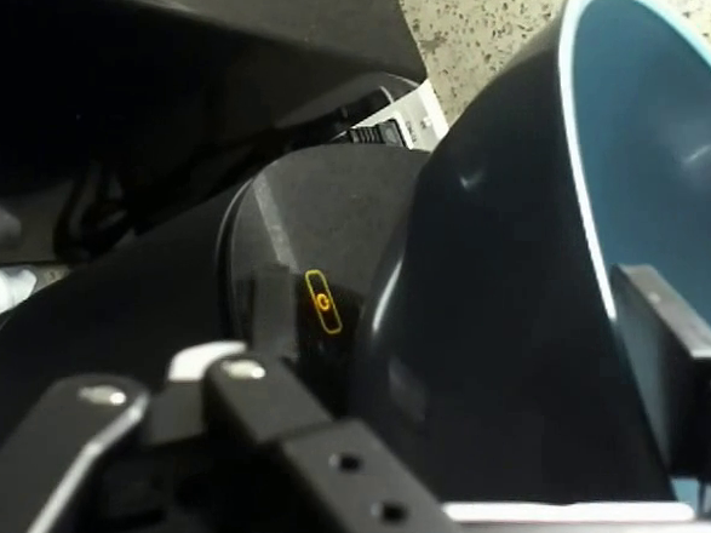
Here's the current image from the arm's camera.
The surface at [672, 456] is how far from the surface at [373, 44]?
Approximately 344 mm.
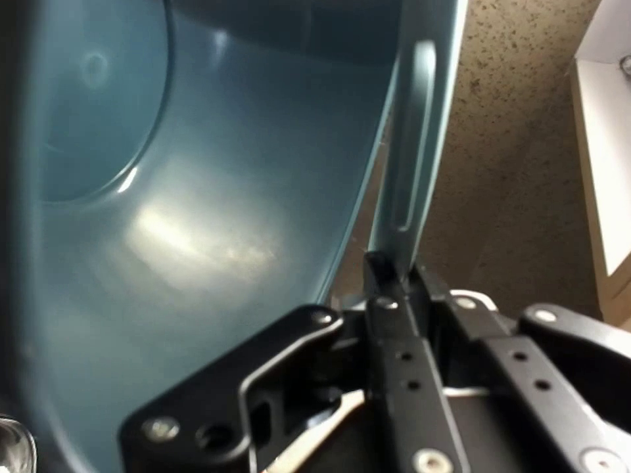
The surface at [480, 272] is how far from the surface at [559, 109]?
Approximately 314 mm.
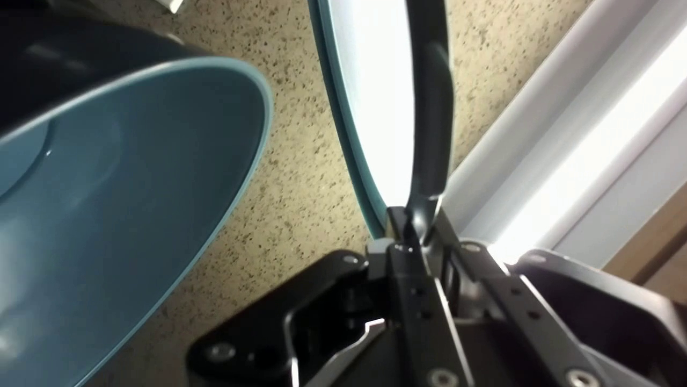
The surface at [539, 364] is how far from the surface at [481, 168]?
Approximately 334 mm.
